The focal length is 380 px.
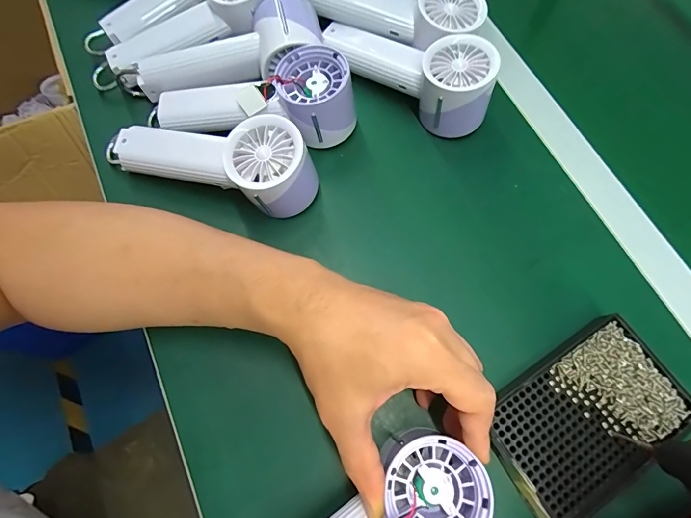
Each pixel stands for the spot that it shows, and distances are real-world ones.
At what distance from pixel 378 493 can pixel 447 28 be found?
37.1 cm

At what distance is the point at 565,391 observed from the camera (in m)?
0.28

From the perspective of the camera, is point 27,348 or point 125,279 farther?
point 27,348

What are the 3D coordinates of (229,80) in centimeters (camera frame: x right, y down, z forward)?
(-10.7, -16.5, 35.1)

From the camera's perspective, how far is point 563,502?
10.20 inches

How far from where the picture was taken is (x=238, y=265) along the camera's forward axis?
239 mm

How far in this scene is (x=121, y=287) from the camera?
0.827ft

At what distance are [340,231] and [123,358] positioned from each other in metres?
0.94

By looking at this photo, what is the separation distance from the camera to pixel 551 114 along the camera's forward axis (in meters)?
0.36

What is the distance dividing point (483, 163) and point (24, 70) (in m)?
0.90

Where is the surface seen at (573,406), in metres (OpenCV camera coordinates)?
(0.166, 0.108, 0.278)

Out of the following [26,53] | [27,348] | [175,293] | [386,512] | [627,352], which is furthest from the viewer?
[27,348]

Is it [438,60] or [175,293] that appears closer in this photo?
[175,293]

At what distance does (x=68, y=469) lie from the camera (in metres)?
0.42

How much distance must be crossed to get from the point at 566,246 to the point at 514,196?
6.2 centimetres

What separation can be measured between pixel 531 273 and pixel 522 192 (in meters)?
0.08

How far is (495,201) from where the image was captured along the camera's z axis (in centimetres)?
35.2

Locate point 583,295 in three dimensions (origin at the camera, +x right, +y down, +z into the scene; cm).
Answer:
(20.1, 3.1, 32.2)

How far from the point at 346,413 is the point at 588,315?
0.23 meters

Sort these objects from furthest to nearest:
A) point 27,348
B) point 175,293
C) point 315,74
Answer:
point 27,348
point 315,74
point 175,293

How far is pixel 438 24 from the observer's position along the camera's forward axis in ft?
1.12

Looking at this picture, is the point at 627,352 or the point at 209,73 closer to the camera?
the point at 627,352

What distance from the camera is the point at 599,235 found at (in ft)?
1.10
